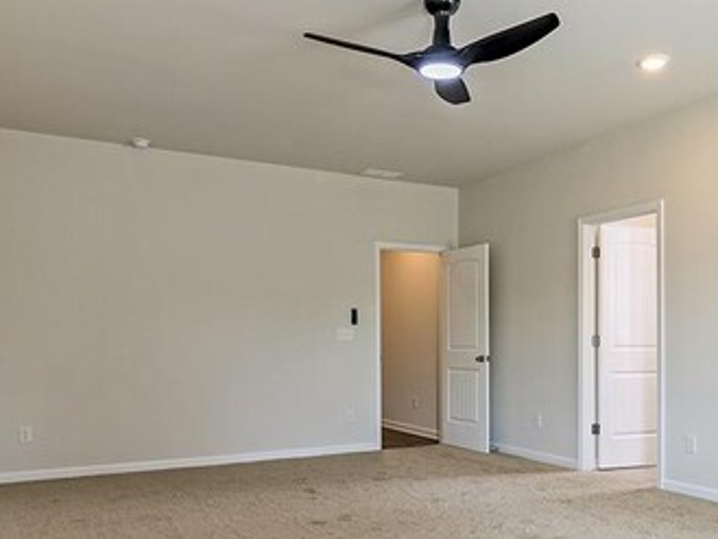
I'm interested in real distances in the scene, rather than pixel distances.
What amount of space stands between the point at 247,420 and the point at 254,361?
527mm

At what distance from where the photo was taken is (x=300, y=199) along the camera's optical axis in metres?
6.79

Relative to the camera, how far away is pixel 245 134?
18.9 feet

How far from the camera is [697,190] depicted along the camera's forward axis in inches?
185

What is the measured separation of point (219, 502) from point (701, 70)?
4.08 m

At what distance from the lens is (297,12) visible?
3691 millimetres

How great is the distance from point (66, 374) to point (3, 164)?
1654mm

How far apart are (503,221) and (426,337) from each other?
1.99 metres

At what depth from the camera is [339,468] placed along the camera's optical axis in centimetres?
589

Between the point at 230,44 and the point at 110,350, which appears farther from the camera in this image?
the point at 110,350

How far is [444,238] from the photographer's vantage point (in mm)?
7419

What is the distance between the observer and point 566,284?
19.3 feet

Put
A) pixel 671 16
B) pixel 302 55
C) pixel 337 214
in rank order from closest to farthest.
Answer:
1. pixel 671 16
2. pixel 302 55
3. pixel 337 214

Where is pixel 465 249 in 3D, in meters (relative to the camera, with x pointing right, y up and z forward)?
(1.07, 0.18, 6.96)

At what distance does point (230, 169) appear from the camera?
6532 mm

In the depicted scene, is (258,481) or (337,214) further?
(337,214)

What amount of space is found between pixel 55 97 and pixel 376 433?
154 inches

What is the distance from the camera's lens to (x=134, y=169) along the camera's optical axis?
620cm

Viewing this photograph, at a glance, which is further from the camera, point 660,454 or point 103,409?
point 103,409

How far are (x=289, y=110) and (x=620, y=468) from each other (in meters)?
3.83

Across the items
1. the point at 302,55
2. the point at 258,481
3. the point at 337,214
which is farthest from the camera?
the point at 337,214

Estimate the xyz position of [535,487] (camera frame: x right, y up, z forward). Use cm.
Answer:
(129, -159, 495)

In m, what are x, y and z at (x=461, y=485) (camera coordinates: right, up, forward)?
(0.77, -1.61, 5.10)
